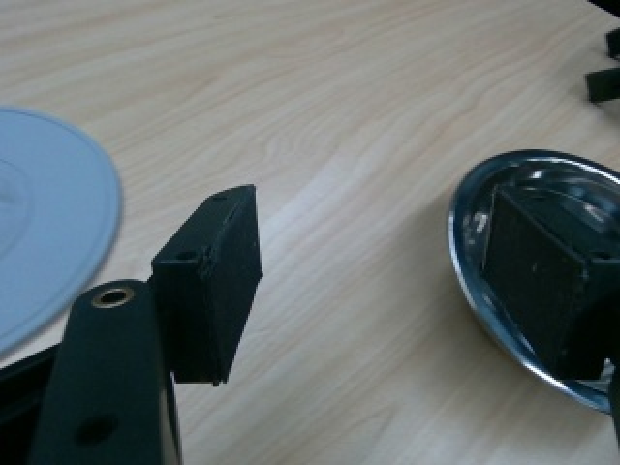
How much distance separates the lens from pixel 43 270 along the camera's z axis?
0.201 metres

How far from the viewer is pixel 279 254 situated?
0.719 ft

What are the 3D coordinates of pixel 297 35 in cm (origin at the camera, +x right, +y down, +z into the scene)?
(-0.9, -15.6, 33.3)

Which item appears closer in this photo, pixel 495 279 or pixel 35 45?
pixel 495 279

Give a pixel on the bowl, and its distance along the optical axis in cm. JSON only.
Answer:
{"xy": [617, 219], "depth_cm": 22.6}

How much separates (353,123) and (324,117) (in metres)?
0.020

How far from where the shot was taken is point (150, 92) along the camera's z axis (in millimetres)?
279

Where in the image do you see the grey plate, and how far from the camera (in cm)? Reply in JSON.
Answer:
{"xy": [16, 233], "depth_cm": 21.0}

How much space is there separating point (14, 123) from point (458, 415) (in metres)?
0.280

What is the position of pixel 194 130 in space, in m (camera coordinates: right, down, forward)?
(-0.070, -0.062, 0.264)

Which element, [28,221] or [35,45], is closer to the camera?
[28,221]

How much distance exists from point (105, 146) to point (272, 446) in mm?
188

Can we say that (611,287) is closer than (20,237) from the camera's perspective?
Yes

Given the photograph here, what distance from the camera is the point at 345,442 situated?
171mm

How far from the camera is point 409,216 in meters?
0.242

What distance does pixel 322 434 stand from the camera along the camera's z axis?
173mm

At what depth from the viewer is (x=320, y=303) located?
0.675 ft

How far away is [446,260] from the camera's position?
227 mm

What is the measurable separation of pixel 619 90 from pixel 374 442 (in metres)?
0.320
